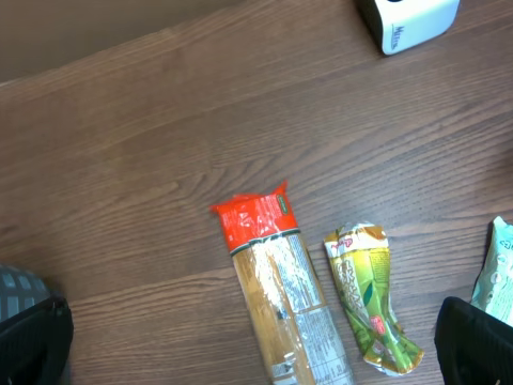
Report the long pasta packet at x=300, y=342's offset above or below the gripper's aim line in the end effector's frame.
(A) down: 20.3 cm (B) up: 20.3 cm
A
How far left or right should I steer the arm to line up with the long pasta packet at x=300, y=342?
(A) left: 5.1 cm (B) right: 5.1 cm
B
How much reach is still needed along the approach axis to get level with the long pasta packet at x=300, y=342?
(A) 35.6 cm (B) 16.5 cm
B
